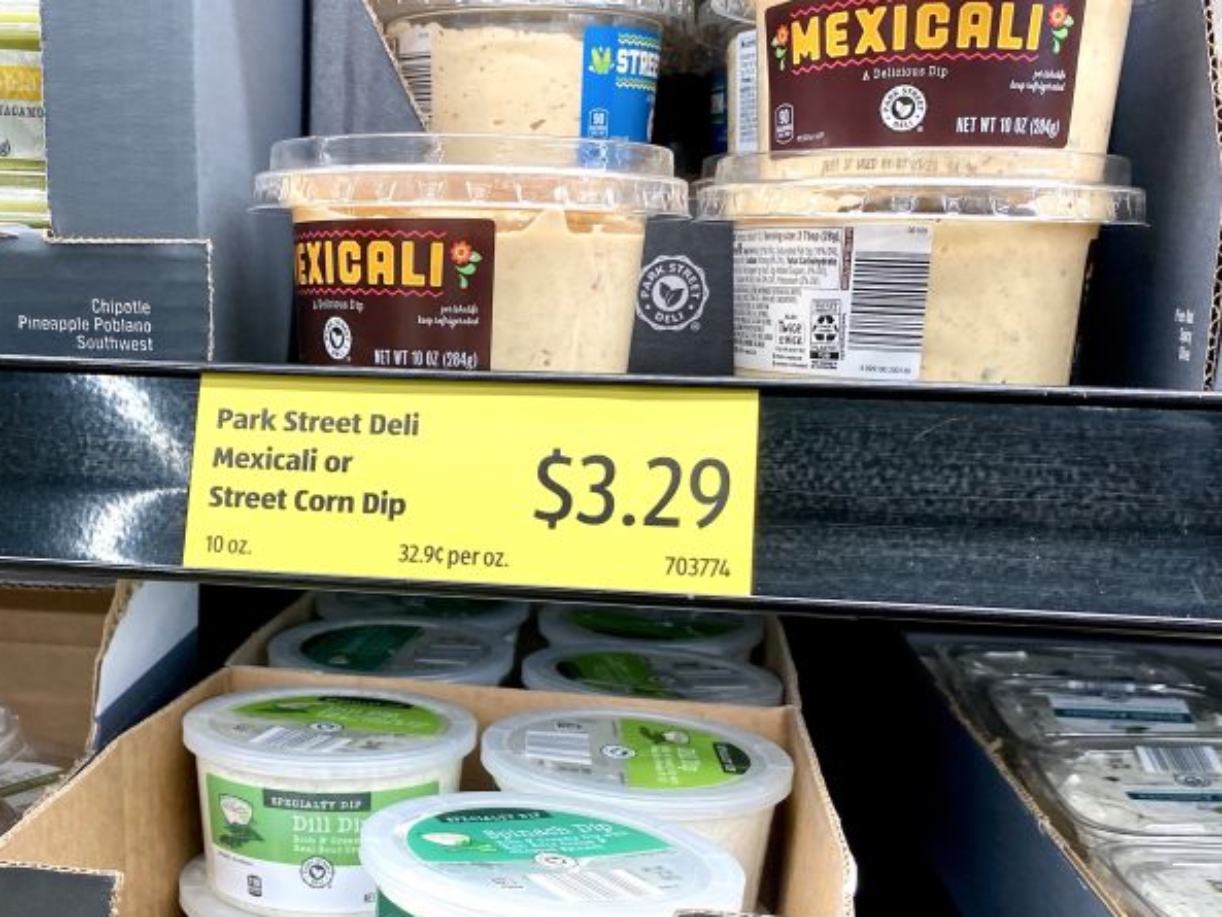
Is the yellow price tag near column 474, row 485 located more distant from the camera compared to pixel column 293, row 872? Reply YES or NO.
NO
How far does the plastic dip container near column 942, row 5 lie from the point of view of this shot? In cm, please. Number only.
52
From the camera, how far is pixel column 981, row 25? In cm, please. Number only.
52
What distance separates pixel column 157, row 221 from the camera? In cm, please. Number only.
53
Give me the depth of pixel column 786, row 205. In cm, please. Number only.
55
